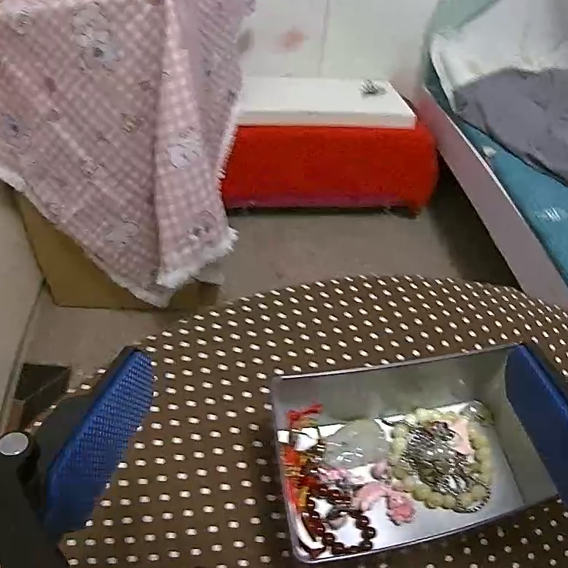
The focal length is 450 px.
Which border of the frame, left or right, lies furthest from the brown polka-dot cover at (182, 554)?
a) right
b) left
a
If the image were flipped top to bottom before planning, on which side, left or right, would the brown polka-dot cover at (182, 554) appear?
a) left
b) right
a
